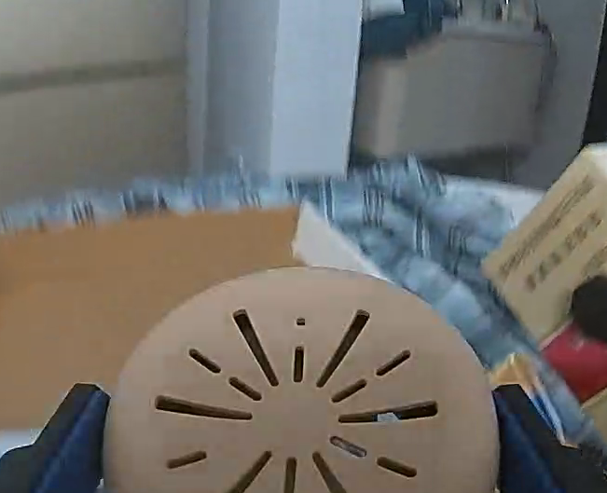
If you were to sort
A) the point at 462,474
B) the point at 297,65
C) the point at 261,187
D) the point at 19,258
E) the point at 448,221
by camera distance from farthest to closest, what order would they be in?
the point at 297,65 > the point at 261,187 > the point at 448,221 > the point at 19,258 > the point at 462,474

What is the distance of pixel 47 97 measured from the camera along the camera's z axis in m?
1.027

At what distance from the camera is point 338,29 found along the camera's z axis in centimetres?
137.4

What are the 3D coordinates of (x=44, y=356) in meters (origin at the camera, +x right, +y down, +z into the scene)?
(-0.142, 0.061, 0.288)

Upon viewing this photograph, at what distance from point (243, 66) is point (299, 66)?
19.8 centimetres

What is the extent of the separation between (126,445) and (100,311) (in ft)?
0.829

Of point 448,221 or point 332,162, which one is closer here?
point 448,221

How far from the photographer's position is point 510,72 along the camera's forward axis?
1.699 metres

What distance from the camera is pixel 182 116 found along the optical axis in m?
1.195

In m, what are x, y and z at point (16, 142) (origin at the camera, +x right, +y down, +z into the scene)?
(-0.574, -0.207, 1.032)

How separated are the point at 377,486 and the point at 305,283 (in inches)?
1.75

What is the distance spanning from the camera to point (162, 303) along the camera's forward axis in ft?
1.136

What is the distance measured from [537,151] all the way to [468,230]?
1963 millimetres

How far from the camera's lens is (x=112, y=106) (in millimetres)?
1104

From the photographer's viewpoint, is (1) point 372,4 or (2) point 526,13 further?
(2) point 526,13

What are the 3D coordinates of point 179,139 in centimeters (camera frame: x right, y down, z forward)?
(-27.0, -23.3, 121.3)

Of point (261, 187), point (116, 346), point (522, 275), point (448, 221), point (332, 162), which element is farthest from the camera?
point (332, 162)

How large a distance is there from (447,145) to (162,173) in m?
0.920

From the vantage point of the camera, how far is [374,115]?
5.216 ft

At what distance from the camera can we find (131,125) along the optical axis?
3.759 feet

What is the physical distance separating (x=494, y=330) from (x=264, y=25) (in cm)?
120.2

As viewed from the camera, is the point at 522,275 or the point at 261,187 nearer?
the point at 522,275

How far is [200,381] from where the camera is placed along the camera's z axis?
4.09 inches
